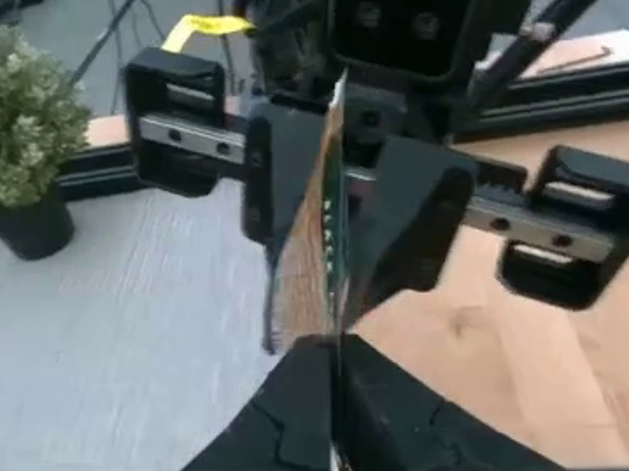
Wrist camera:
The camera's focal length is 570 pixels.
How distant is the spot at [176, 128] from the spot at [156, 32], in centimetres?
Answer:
About 335.7 cm.
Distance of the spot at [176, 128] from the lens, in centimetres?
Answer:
About 20.7 cm.
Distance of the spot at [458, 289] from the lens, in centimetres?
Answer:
About 41.5 cm.
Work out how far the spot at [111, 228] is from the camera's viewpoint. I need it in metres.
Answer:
About 0.541 m.
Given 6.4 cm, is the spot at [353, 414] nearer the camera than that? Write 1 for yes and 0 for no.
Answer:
0
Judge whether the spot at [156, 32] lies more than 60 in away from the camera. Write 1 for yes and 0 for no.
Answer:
1
